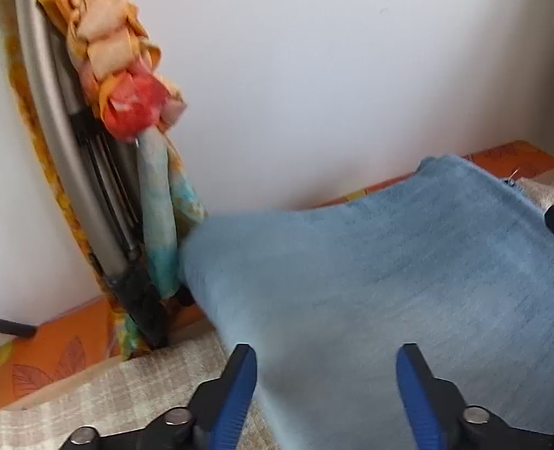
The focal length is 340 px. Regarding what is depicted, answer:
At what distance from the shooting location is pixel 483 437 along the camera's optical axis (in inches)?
2.10

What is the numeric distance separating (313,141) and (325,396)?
21.3 cm

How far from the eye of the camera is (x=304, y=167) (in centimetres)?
29.7

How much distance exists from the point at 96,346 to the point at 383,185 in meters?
0.309

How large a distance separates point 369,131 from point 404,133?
0.045 m

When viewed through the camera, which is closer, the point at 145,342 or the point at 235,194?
the point at 145,342

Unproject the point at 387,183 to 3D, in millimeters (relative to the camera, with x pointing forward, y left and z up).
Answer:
(338, -114, 45)

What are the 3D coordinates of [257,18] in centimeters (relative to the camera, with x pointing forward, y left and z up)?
(21.0, 1.9, 14.9)

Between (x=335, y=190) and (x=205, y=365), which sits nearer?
(x=205, y=365)

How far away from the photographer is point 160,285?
0.194m

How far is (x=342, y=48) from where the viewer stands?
245mm

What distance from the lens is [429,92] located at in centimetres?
29.8

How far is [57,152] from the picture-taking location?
0.149 m

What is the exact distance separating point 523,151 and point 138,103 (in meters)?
0.459

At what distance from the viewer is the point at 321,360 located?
148mm

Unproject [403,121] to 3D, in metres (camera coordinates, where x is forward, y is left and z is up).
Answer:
(0.307, -0.121, 0.106)

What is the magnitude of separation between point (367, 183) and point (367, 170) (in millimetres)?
15

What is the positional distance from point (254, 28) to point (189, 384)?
245 mm

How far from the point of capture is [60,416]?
0.181 meters

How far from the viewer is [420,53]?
10.60 inches

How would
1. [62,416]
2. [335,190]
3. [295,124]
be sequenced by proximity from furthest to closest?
[335,190], [295,124], [62,416]

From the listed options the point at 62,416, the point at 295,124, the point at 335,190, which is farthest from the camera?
the point at 335,190

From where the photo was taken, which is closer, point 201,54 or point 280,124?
point 201,54
